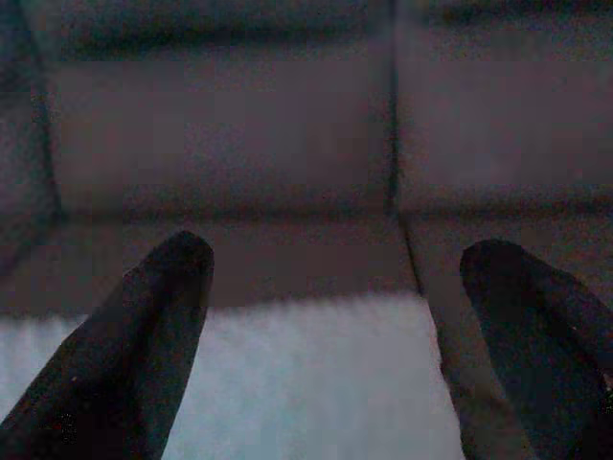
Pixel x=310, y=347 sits 0.25 m from the camera.
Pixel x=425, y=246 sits 0.47 m from the camera.
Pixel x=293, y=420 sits 0.22 m from the camera.
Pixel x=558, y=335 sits 0.07 m from the camera.
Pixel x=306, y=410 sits 0.22 m from the camera.
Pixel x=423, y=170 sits 0.52 m from the camera.
